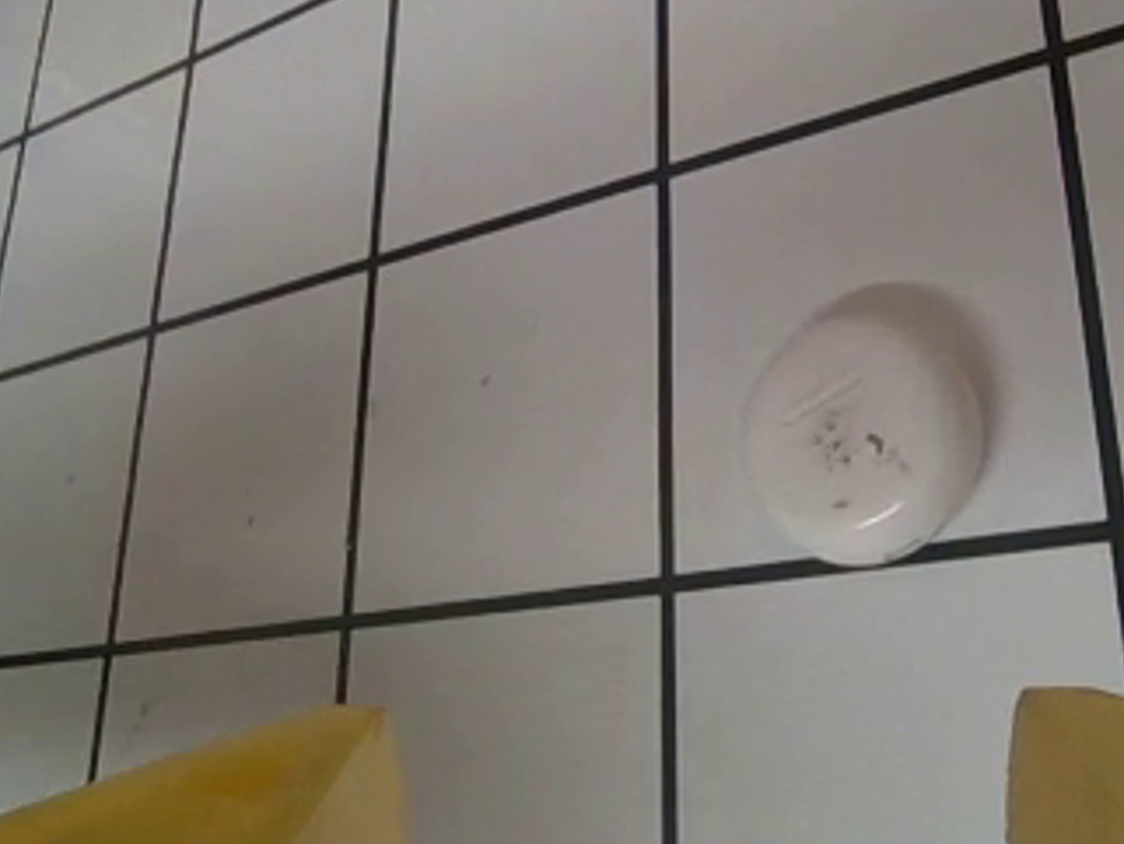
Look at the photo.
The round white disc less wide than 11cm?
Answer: yes
